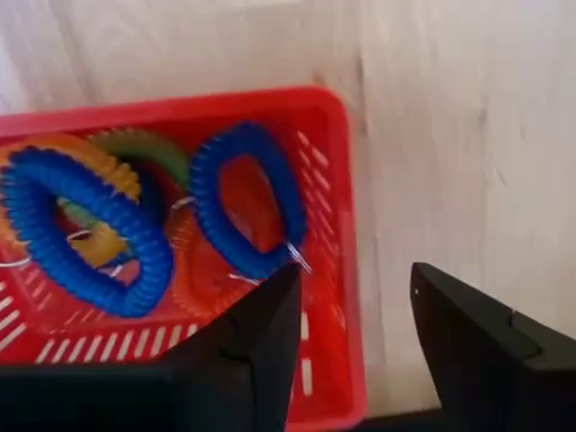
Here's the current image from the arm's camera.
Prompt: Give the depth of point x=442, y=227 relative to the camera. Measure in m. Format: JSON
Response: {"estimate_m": 0.164}

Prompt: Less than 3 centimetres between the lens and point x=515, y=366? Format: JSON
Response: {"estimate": false}

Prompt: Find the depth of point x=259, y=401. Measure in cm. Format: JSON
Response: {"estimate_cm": 6.2}

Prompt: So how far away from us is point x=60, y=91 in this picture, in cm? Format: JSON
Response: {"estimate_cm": 14.5}

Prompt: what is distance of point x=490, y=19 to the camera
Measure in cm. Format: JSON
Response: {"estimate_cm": 12.9}

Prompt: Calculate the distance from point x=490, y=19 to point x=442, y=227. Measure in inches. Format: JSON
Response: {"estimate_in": 3.2}

